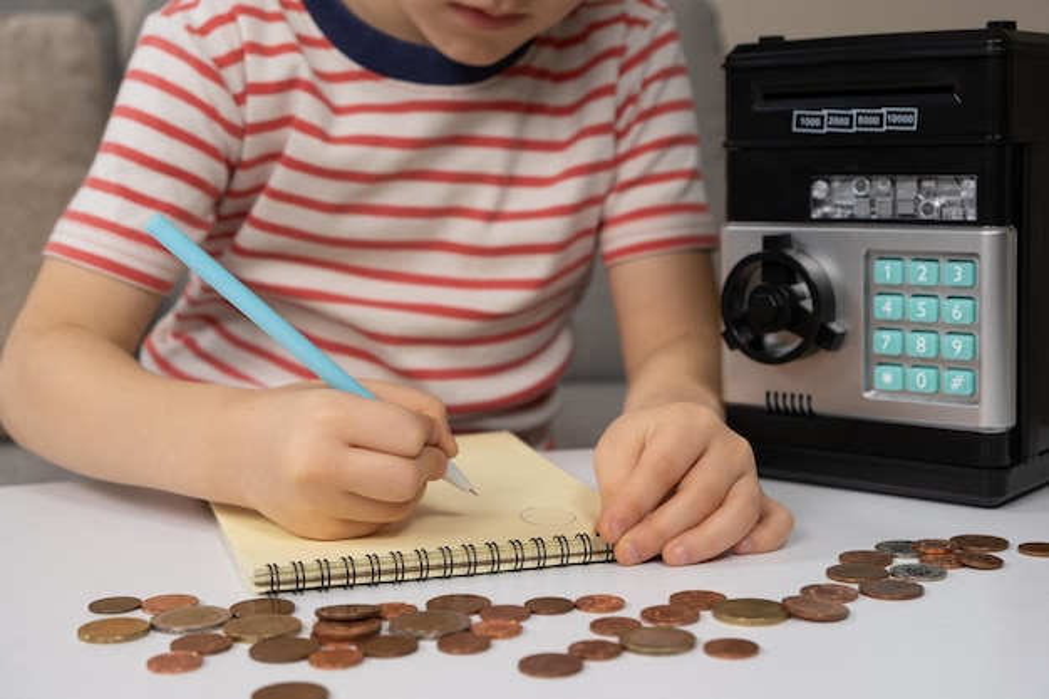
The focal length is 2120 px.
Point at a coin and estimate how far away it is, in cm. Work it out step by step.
Location: (429, 624)
Opposite edges: (391, 626), (468, 622)
Span in the image = sqrt((468 - 391)**2 + (626 - 622)**2) = 77 px
Real span ~ 2.1 cm
Depth = focal length * real span / span in the image = 2120 * 2.1 / 77 = 57.8 cm
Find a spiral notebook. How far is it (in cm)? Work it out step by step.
Location: (439, 527)
Opposite edges: (238, 560), (597, 500)
Span in the image = sqrt((597 - 238)**2 + (560 - 500)**2) = 364 px
Real span ~ 11.5 cm
Depth = focal length * real span / span in the image = 2120 * 11.5 / 364 = 67.0 cm
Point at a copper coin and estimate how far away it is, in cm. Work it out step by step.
Location: (260, 627)
Opposite edges: (223, 631), (300, 624)
Span in the image = sqrt((300 - 223)**2 + (631 - 624)**2) = 77 px
Real span ~ 2.2 cm
Depth = focal length * real span / span in the image = 2120 * 2.2 / 77 = 60.6 cm
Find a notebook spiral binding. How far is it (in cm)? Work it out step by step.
Location: (436, 564)
Opposite edges: (255, 580), (610, 547)
Span in the image = sqrt((610 - 255)**2 + (580 - 547)**2) = 357 px
Real span ~ 10.8 cm
Depth = focal length * real span / span in the image = 2120 * 10.8 / 357 = 64.1 cm
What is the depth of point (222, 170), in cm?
86.0
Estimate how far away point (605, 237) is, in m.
0.927
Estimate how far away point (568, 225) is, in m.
0.919
